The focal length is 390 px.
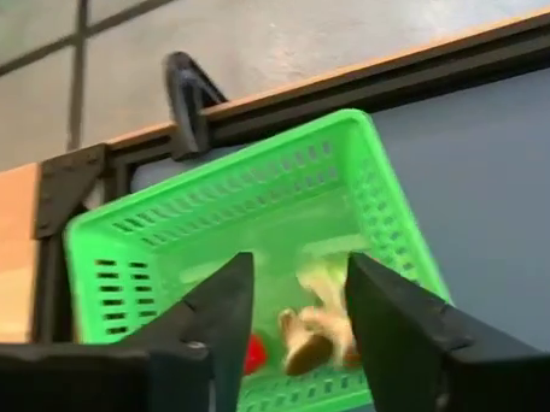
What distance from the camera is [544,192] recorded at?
0.21 m

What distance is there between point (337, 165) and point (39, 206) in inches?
8.27

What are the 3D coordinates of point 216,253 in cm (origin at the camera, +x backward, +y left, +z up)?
(-23.1, 3.5, -2.8)

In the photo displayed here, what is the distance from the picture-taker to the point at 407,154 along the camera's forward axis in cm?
23.9

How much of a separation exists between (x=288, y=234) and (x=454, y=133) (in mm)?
114

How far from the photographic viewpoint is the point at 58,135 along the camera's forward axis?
138.6 centimetres

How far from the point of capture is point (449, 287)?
213 millimetres

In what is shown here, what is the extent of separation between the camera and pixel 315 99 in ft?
0.81

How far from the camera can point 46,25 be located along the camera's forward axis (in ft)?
5.30

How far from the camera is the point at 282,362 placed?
200mm

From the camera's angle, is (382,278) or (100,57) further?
(100,57)

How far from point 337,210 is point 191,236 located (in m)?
0.09

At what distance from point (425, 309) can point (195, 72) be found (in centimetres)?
23.9

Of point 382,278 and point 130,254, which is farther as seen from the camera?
point 130,254

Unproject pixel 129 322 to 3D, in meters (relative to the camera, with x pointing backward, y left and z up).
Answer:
(-0.216, 0.082, -0.066)

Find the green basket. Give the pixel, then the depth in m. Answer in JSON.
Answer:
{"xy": [255, 234], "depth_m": 0.226}

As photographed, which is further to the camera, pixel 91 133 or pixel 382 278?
pixel 91 133

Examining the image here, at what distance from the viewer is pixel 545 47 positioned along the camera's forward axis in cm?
21.0
